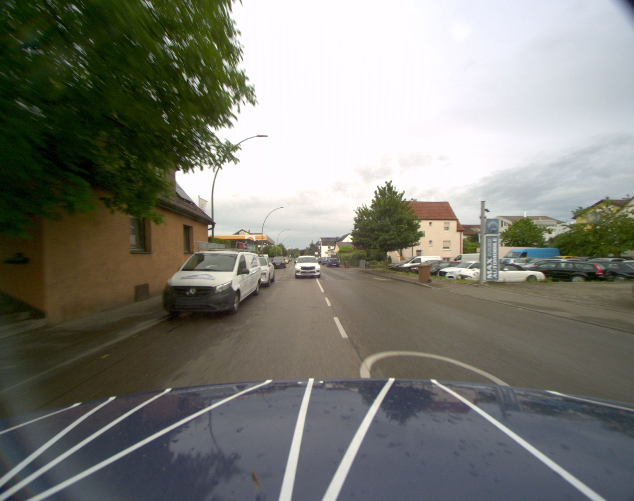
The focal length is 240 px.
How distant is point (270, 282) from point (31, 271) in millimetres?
9061

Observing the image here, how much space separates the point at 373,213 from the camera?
83.2 feet

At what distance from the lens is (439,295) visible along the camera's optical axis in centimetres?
1093

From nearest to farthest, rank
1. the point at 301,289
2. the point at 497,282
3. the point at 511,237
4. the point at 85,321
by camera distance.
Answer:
the point at 85,321
the point at 301,289
the point at 497,282
the point at 511,237

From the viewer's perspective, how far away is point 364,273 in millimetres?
23984

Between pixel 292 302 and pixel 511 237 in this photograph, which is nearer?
pixel 292 302

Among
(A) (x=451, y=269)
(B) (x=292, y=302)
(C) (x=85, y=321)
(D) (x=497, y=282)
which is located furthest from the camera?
(A) (x=451, y=269)

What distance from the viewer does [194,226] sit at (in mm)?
12973

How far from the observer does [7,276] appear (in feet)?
16.3

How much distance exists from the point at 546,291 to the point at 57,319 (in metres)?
18.0

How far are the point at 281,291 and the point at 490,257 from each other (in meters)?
11.4

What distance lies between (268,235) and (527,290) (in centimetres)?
4350

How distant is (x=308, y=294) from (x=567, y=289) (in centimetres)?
1262

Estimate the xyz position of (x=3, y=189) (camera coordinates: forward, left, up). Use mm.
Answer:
(3671, 4927, 961)

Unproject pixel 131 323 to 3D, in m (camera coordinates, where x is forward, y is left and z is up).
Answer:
(6.02, 4.84, -1.91)

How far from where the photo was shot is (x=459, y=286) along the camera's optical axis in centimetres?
1284

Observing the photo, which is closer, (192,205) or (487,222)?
(487,222)

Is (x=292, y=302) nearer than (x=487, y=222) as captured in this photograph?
Yes

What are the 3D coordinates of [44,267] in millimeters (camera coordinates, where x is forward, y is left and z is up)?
(5112, 6031, -388)

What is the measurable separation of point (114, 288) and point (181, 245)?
4579 mm

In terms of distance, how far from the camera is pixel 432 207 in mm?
40065

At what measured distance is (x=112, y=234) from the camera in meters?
7.11

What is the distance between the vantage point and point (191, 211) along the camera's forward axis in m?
12.8
